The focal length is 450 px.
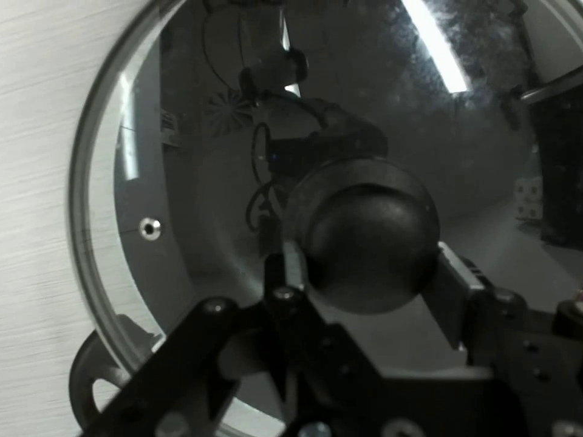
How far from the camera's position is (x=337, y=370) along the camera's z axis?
8.9 centimetres

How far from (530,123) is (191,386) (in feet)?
0.619

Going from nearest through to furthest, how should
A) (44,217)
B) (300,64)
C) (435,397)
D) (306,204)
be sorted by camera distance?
(435,397) < (306,204) < (300,64) < (44,217)

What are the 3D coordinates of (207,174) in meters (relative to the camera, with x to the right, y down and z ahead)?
(-0.040, -0.021, 0.214)

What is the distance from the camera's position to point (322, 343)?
0.098 metres

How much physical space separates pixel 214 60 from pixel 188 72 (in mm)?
13

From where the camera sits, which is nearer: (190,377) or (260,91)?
(190,377)

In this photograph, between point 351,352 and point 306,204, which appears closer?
point 351,352

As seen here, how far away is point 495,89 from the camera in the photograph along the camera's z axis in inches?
7.98

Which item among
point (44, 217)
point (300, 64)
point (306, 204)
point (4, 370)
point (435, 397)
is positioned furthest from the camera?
point (4, 370)

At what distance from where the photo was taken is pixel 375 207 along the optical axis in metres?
0.154

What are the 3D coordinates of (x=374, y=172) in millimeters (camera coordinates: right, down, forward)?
(30, -17, 164)

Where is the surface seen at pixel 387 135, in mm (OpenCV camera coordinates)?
(45, -39, 209)

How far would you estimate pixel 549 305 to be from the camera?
0.218m

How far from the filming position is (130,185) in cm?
21.6

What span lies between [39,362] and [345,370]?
0.371 metres

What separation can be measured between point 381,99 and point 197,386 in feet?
0.518

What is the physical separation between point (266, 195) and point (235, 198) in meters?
0.015

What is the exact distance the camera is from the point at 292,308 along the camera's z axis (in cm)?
11.9

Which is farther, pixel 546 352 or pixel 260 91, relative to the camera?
pixel 260 91

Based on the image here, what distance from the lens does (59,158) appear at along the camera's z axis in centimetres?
33.1

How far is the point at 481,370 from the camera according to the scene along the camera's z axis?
0.105 m

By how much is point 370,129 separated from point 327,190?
60 millimetres
